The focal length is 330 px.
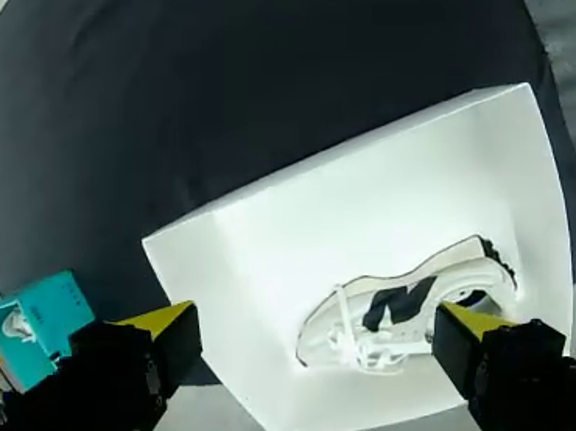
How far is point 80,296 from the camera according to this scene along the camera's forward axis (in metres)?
0.576

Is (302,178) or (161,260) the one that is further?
(302,178)

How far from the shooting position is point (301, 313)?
1.487ft

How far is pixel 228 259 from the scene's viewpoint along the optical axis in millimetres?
442

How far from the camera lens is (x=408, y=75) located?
32.8cm

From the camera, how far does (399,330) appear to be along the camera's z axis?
330 mm

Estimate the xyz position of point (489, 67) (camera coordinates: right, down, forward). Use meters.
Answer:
(0.231, -0.168, 0.299)

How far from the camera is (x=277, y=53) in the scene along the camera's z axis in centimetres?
35.7

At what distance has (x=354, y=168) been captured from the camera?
14.85 inches

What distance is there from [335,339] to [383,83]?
304 millimetres

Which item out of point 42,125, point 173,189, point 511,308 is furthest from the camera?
point 42,125

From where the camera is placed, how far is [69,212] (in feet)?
1.724

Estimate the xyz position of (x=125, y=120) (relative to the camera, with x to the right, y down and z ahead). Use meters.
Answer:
(-0.247, -0.135, 0.436)

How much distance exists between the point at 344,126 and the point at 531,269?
29.3cm

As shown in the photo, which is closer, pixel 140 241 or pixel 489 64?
pixel 489 64

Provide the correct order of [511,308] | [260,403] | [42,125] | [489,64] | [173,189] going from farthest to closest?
[42,125]
[173,189]
[260,403]
[489,64]
[511,308]

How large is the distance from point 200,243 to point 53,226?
0.406 meters

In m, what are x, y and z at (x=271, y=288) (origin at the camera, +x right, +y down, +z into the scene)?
(-0.024, 0.102, 0.452)

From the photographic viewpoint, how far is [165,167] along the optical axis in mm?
440

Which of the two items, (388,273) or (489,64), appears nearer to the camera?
(489,64)

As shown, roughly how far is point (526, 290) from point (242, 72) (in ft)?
1.536

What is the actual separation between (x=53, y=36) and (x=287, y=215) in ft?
1.807

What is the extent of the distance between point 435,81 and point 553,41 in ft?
0.592
